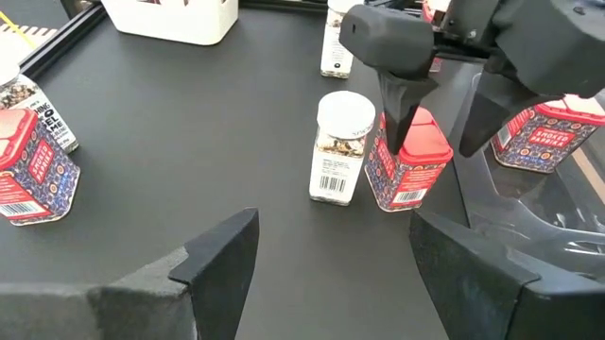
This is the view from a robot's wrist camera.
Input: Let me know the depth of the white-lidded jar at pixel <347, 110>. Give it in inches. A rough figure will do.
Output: 10 in
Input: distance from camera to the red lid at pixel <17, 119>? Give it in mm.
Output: 246 mm
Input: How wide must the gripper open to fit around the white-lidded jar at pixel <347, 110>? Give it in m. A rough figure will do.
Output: 0.04 m
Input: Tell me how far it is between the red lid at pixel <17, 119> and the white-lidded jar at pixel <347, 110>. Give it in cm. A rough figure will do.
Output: 27 cm
